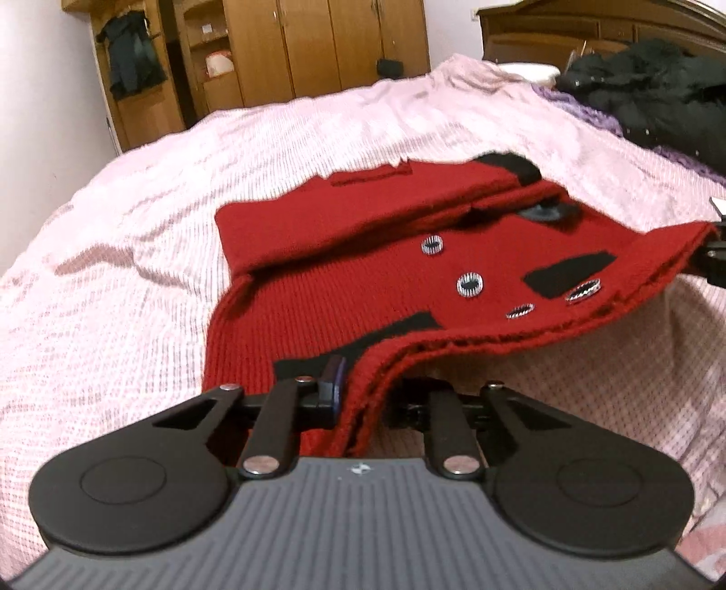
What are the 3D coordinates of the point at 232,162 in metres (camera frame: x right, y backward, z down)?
(-0.285, -0.666, -0.268)

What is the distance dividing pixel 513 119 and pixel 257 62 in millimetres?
2327

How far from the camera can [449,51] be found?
7.035 ft

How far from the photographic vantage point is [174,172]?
2.293 feet

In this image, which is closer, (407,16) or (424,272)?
(424,272)

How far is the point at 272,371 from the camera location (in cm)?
22.4

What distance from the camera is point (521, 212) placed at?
358 millimetres

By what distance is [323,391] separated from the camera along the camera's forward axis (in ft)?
0.33

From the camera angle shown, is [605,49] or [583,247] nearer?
[583,247]

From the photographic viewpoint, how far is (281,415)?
8.0 centimetres

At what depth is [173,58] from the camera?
229.4 centimetres

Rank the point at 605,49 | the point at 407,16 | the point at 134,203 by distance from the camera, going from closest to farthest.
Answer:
the point at 134,203
the point at 605,49
the point at 407,16

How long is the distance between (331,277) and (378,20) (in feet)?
9.37

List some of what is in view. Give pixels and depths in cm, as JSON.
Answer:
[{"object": "pink checked bedspread", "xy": [135, 272], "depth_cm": 36.5}, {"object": "small red knit cardigan", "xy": [354, 272], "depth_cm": 30.9}]

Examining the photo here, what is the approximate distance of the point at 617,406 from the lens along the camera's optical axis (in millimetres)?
168

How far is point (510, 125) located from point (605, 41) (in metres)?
0.91

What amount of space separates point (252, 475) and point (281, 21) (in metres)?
2.91

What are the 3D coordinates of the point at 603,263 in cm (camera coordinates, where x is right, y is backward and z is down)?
(22.2, -25.9, -2.1)
